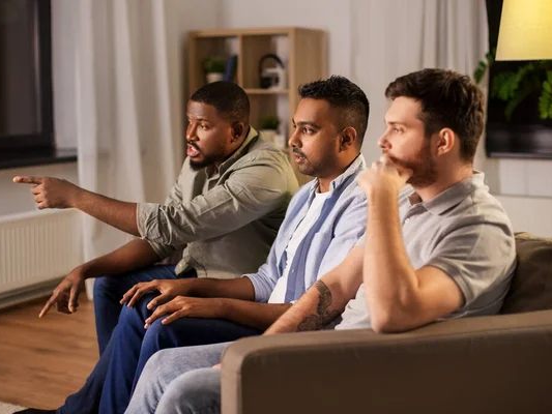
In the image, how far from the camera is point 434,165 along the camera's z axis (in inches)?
72.7

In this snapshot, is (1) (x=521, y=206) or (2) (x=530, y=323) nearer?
(2) (x=530, y=323)

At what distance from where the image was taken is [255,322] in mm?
2313

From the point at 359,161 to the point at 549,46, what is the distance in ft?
2.91

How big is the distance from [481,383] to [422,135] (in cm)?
50

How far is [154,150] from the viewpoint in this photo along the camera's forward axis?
5.07m

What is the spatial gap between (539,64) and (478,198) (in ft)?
10.9

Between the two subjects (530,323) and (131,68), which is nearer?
(530,323)

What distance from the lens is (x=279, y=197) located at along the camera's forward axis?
2.79 m

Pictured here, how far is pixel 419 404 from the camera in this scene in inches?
65.9

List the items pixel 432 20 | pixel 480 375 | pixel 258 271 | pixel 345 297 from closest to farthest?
pixel 480 375
pixel 345 297
pixel 258 271
pixel 432 20

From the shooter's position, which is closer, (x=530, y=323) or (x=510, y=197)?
(x=530, y=323)

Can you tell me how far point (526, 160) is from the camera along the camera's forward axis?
512 centimetres

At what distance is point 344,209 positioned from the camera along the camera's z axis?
7.61ft

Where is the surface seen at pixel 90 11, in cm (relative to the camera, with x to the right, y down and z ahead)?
(-92, -97, 457)

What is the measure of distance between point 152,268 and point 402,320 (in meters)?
1.43

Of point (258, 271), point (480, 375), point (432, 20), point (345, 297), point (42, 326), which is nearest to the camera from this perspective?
point (480, 375)

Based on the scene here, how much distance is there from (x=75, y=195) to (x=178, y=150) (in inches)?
101

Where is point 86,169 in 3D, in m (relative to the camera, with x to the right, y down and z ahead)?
(-0.96, -0.19, 4.63)

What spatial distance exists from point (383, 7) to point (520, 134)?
1.07m

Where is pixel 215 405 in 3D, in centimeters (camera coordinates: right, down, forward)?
(-12, 39, 180)

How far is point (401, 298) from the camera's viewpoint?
165 cm

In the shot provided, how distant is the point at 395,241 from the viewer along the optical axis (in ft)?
5.53
